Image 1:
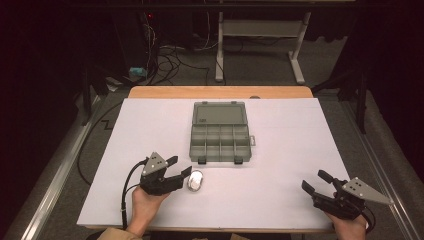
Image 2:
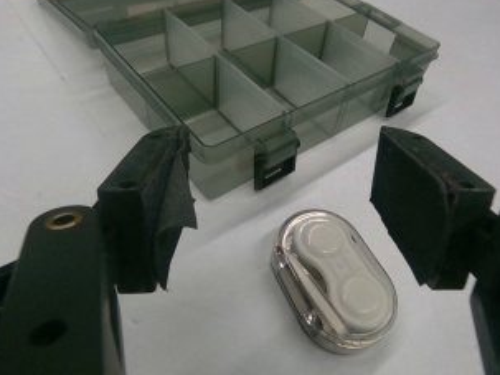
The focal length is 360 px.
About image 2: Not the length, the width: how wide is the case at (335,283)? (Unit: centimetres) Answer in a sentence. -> The case at (335,283) is roughly 6.1 cm across.
